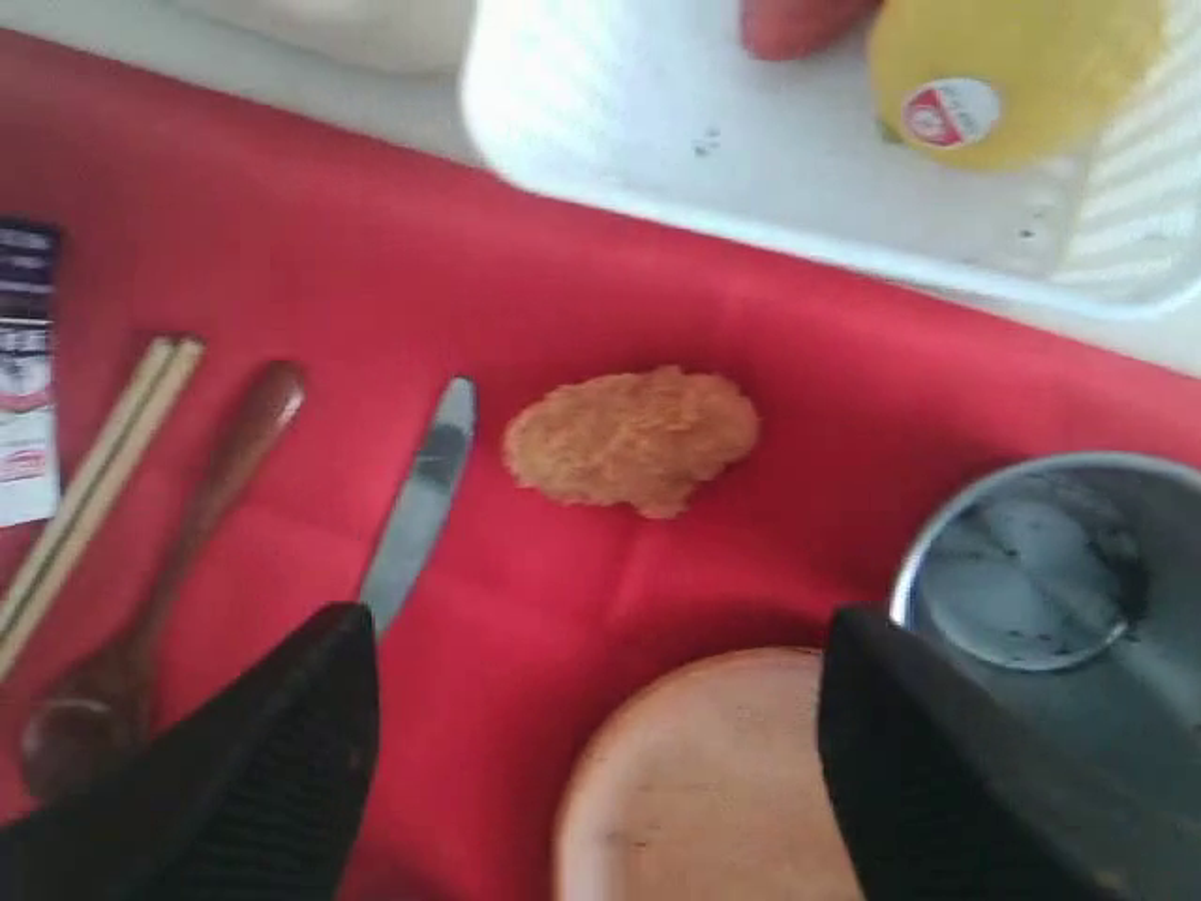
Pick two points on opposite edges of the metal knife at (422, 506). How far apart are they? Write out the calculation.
Real size ~ 1.7 cm
Opposite edges: (399, 496), (445, 516)
Size in the image = sqrt((445 - 399)**2 + (516 - 496)**2) = 50 px
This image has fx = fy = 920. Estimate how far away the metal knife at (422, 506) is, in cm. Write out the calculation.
Distance = focal length * real size / size in the image = 920 * 1.7 / 50 = 31.3 cm
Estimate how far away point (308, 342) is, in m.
0.298
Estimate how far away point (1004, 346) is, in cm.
24.2
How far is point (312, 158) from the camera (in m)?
0.288
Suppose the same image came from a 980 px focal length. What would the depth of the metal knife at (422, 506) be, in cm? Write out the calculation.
Distance = focal length * real size / size in the image = 980 * 1.7 / 50 = 33.3 cm
